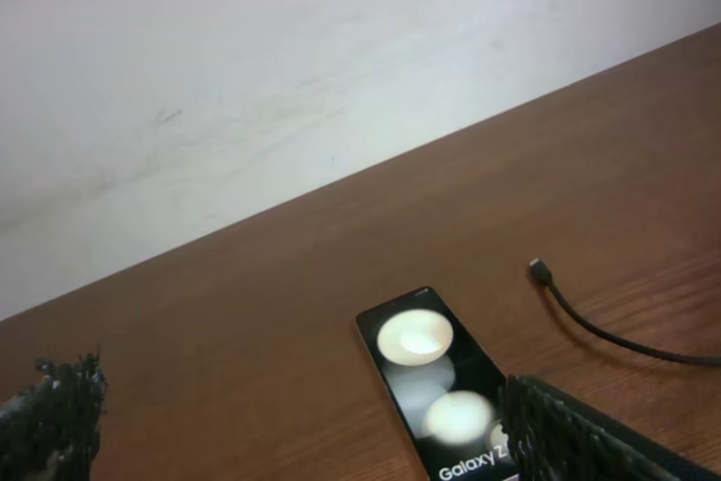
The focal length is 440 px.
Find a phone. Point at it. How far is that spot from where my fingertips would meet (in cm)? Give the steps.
Where the fingertips would meet: pixel (307, 394), depth ≈ 9.5 cm
Phone: pixel (442, 378), depth ≈ 28.6 cm
Ahead = object depth - fingertip depth = 28.6 - 9.5 = 19.1 cm
Right of the fingertips ≈ 8.7 cm
Down from the fingertips ≈ 5.7 cm
Distance = √(ahead² + right² + down²) = √(19.1² + 8.7² + 5.7²) = 21.7 cm
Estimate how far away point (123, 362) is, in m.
0.437
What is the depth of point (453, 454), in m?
0.243
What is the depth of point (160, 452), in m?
0.322
